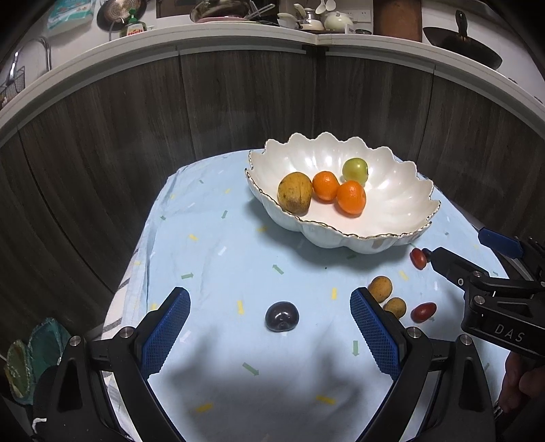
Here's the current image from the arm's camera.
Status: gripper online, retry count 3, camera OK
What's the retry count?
The retry count is 3.
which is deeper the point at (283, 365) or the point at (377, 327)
point at (283, 365)
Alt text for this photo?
A gripper reaches over a blue-covered table with a scalloped white bowl and scattered fruit.
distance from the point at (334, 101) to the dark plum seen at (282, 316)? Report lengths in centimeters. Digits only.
65.6
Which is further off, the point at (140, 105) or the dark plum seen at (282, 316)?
point at (140, 105)
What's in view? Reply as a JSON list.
["white scalloped bowl", "fruit", "light-blue tablecloth", "table", "dark wood panels", "countertop", "black pan", "robot gripper", "hand"]
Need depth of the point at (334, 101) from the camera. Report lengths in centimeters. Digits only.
55.7
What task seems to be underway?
Putting fruit in a bowl
